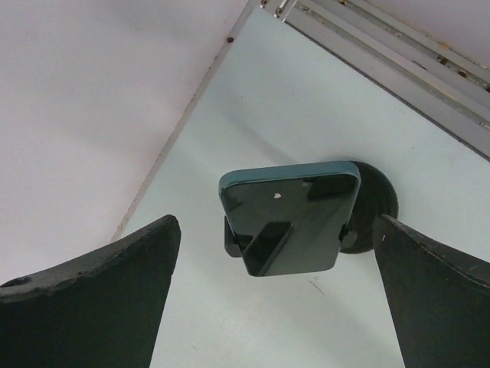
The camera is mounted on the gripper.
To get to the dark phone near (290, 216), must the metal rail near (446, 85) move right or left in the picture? left
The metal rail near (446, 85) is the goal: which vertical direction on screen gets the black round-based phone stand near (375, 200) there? up
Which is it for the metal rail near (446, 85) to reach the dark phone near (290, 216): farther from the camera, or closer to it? closer
